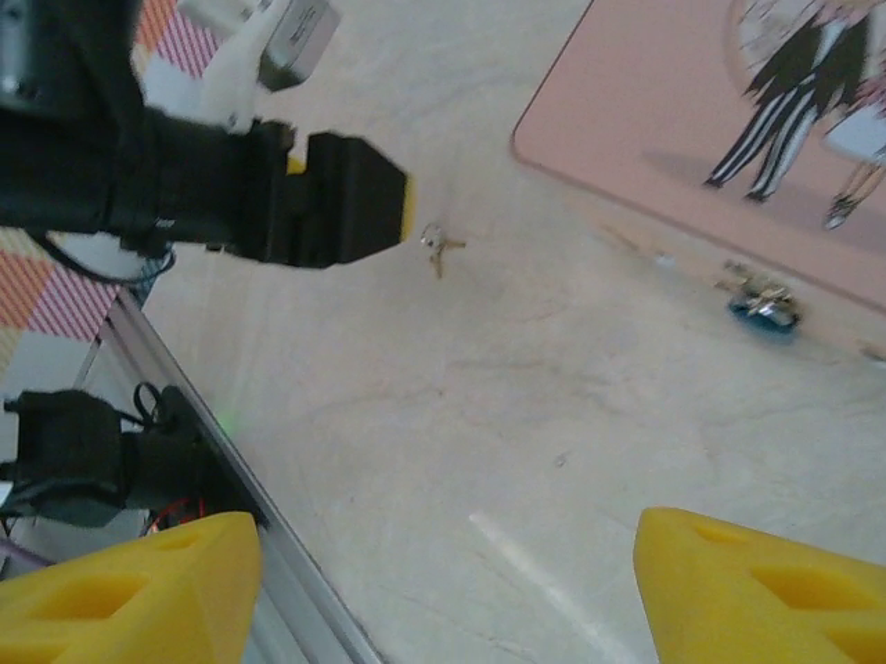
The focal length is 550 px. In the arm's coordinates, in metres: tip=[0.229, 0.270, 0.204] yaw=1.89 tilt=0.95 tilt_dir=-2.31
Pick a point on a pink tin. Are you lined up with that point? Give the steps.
Pink tin: pixel (692, 125)
Where the gripper would land, going straight down: (688, 523)
Offset right in the picture ≈ 0.040 m
Offset up in the picture ≈ 0.138 m
Picture right, in the arm's axes = (cos(yaw), sin(yaw)) = (cos(1.89), sin(1.89)) = (-0.314, 0.949)
Picture up, in the arm's axes = (-sin(yaw), cos(yaw)) = (-0.949, -0.314)
Move = offset right · picture right + offset up · picture up = 0.040 · (-0.314, 0.949) + 0.138 · (-0.949, -0.314) = (-0.144, -0.005) m
New position = tip + move = (0.229, 0.270) + (-0.144, -0.005) = (0.085, 0.265) m
Length of the move = √((-0.144)² + (-0.005)²) = 0.144 m
Lined up (within 0.02 m)? 0.144 ≥ 0.02, so no
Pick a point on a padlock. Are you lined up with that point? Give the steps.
Padlock: pixel (766, 307)
Where the gripper would land, going straight down: (688, 523)
Offset right in the picture ≈ 0.049 m
Offset up in the picture ≈ 0.074 m
Picture right, in the arm's axes = (cos(yaw), sin(yaw)) = (cos(1.89), sin(1.89)) = (-0.314, 0.949)
Picture up, in the arm's axes = (-sin(yaw), cos(yaw)) = (-0.949, -0.314)
Move = offset right · picture right + offset up · picture up = 0.049 · (-0.314, 0.949) + 0.074 · (-0.949, -0.314) = (-0.086, 0.023) m
New position = tip + move = (0.229, 0.270) + (-0.086, 0.023) = (0.143, 0.293) m
Length of the move = √((-0.086)² + 0.023²) = 0.089 m
Lined up (within 0.02 m)? 0.089 ≥ 0.02, so no
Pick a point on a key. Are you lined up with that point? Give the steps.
Key: pixel (440, 251)
Where the gripper would land, going straight down: (688, 523)
Offset right in the picture ≈ -0.132 m
Offset up in the picture ≈ 0.176 m
Picture right, in the arm's axes = (cos(yaw), sin(yaw)) = (cos(1.89), sin(1.89)) = (-0.314, 0.949)
Picture up, in the arm's axes = (-sin(yaw), cos(yaw)) = (-0.949, -0.314)
Move = offset right · picture right + offset up · picture up = -0.132 · (-0.314, 0.949) + 0.176 · (-0.949, -0.314) = (-0.126, -0.181) m
New position = tip + move = (0.229, 0.270) + (-0.126, -0.181) = (0.103, 0.089) m
Length of the move = √((-0.126)² + (-0.181)²) = 0.221 m
Lined up (within 0.02 m)? 0.221 ≥ 0.02, so no
